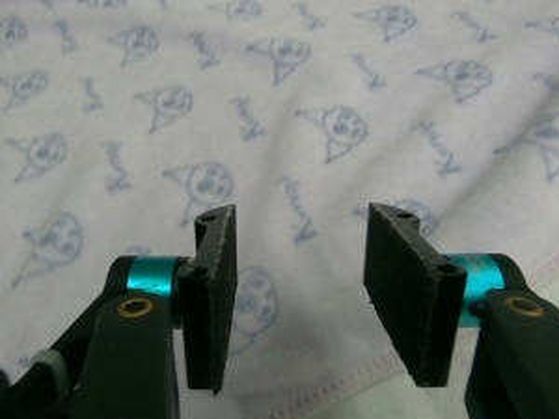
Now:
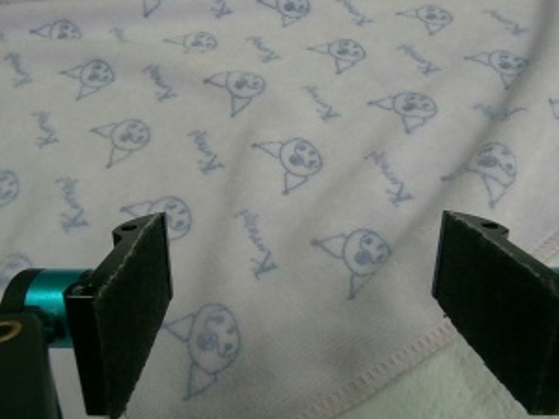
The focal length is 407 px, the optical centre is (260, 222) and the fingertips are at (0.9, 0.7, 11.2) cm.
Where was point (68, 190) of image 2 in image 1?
[112, 154]
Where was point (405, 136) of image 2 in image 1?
[456, 107]
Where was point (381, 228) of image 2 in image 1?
[426, 199]
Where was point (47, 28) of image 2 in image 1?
out of view
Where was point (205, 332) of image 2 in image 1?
[244, 295]
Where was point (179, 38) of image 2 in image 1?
[223, 5]
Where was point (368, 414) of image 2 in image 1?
[406, 383]
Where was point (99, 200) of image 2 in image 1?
[142, 163]
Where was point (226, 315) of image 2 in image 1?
[264, 280]
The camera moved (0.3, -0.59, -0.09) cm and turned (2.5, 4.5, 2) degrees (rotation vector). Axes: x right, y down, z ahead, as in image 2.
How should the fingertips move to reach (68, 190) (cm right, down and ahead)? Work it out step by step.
In image 1: (112, 154)
Lens distortion: small
Without the rotation = (112, 154) rotated by (-2.5, -4.5, -2) degrees = (74, 176)
Shift in y = 176 - 190 = -14 px
Pixels from centre = 176 - 222 = -46 px
Depth = (focal length * move down - pixels from centre * move ahead) / shift = (407 * (-0.59) - (-46) * (-0.09)) / (-14) = (-240.13 - 4.14) / (-14) = -244.27 / (-14) = 17.4 cm
Right of the camera = (x - centre x) * depth / focal length = (68 - 260) * 17.4 / 407 = -8.2 cm
Down from the camera = (y - centre y) * depth / focal length = (190 - 222) * 17.4 / 407 = -1.4 cm
Offset = (right, down, depth) - fingertips = (-8.2, -1.4, 17.4) - (0.9, 0.7, 11.2) = (-9.1, -2.1, 6.2) cm
If I closed now, would that point be between the fingertips? no
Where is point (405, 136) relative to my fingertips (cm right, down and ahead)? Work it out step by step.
In image 1: (456, 107)
Lens distortion: small, but the shift is too small to rely on once the turn is undone
Depth ≈ 17.6 cm
Right of the camera = (x - centre x) * depth / focal length = (405 - 260) * 17.6 / 407 = 6.3 cm
Down from the camera = (y - centre y) * depth / focal length = (136 - 222) * 17.6 / 407 = -3.7 cm
Offset = (right, down, depth) - fingertips = (6.3, -3.7, 17.6) - (0.9, 0.7, 11.2) = (5.4, -4.4, 6.4) cm
If I closed now, would that point be between the fingertips? no
